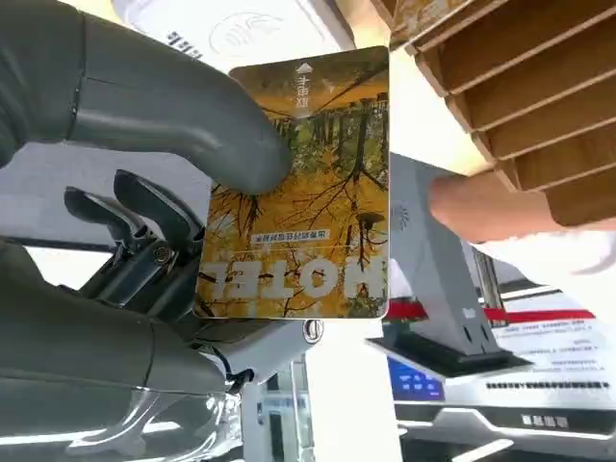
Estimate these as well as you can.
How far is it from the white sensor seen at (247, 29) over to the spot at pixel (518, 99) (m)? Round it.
0.13
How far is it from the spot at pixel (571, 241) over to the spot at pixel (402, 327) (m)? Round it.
0.89
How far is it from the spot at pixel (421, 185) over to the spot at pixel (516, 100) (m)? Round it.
1.22
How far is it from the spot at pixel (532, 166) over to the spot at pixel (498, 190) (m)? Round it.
0.27
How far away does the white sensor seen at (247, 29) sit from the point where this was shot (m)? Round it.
0.21
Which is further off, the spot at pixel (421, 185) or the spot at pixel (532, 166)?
spot at pixel (421, 185)
